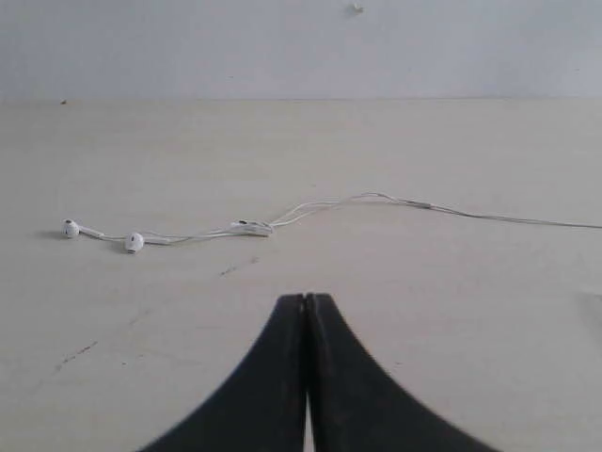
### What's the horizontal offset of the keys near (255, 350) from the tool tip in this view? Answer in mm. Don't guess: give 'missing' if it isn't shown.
missing

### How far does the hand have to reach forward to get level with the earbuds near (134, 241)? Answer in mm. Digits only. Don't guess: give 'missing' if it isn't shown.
259

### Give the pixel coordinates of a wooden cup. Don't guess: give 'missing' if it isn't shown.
missing

